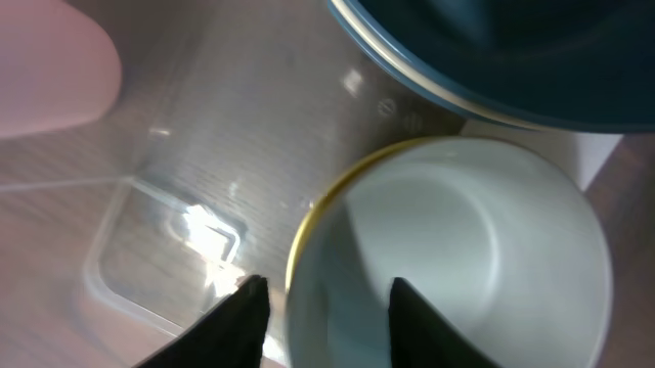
<question>Left of the end effector or right of it, where's the white bowl at x=457, y=216? Tell me briefly.</question>
<answer>Easy: right.</answer>
<question>8.6 cm forward along the gripper axis — would that still leave it short of the white bowl at x=457, y=216? Reply YES or NO.</question>
<answer>NO</answer>
